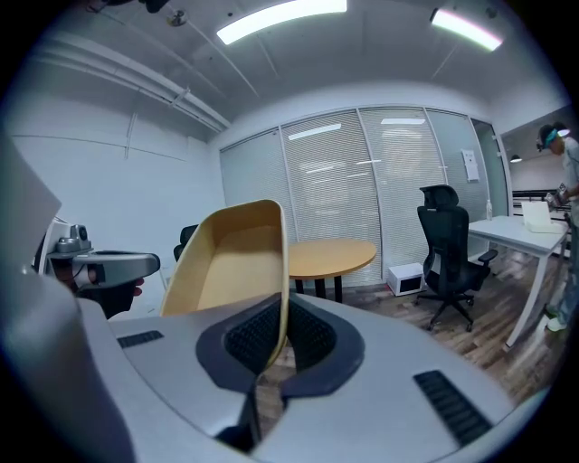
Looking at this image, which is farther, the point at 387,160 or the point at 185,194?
the point at 185,194

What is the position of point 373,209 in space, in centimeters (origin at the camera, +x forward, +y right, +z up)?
(152.4, 103.2, 24.0)

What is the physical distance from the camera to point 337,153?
1.55 meters

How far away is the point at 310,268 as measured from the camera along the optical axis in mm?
829

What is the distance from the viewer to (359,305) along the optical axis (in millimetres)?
1286

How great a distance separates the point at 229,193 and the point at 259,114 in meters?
1.34

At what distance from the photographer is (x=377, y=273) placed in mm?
1590

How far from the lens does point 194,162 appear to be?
1796 mm

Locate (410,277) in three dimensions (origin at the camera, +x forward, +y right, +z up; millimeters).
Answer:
(1164, 1324, -531)

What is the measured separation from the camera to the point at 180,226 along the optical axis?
1.54m

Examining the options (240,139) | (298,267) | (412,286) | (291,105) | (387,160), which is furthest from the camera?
(240,139)

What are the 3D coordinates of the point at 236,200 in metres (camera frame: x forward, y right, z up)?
(2.020, -0.818, 0.442)

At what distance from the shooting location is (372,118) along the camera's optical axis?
1.34m

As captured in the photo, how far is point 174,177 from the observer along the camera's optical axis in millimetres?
1500

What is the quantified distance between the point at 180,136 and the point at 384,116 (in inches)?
117.29

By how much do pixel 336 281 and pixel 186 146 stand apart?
279.4 cm

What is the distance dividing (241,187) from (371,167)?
1.82 meters

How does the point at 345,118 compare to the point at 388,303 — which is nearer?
the point at 388,303

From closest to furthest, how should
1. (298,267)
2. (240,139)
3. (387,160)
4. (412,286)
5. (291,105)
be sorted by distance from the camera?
(298,267)
(412,286)
(387,160)
(291,105)
(240,139)

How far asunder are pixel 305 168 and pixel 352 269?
141.2cm

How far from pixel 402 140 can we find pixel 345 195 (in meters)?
1.10

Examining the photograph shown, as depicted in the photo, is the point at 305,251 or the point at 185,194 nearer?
the point at 305,251

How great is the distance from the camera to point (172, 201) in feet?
4.82
